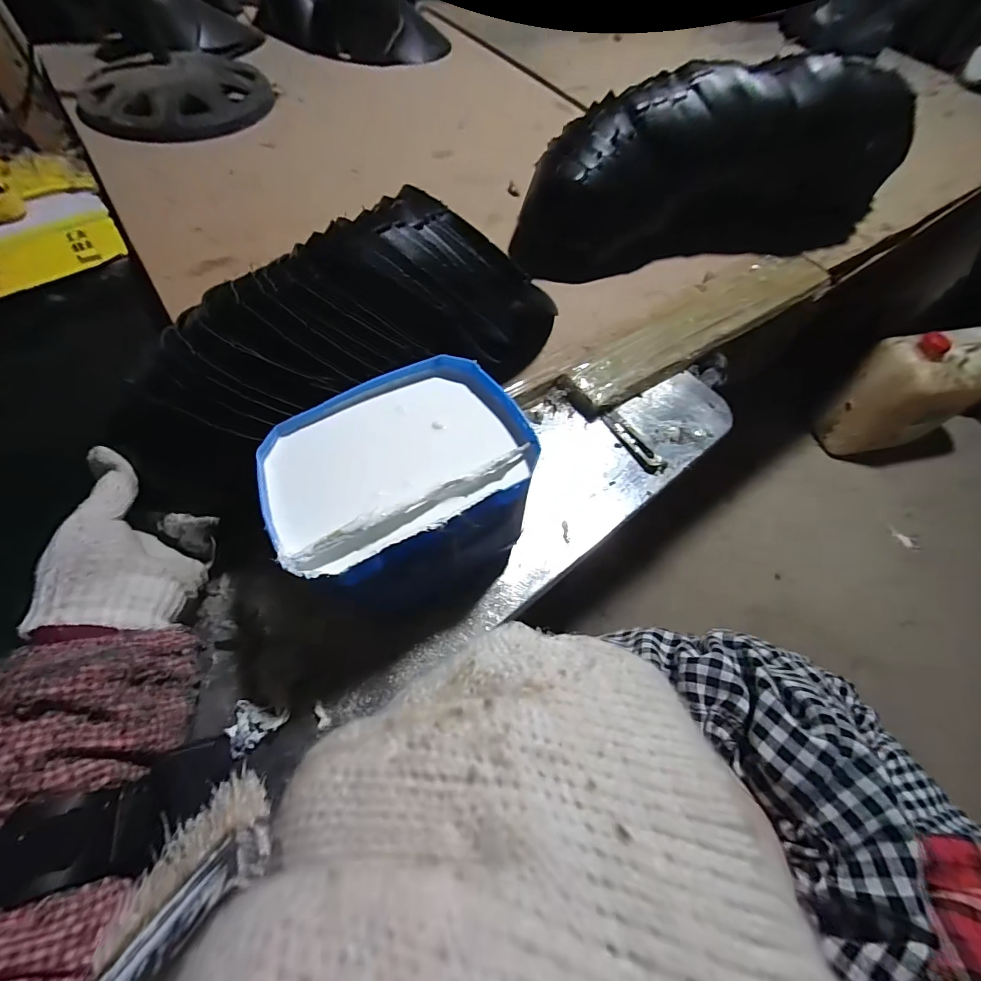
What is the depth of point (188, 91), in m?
0.679
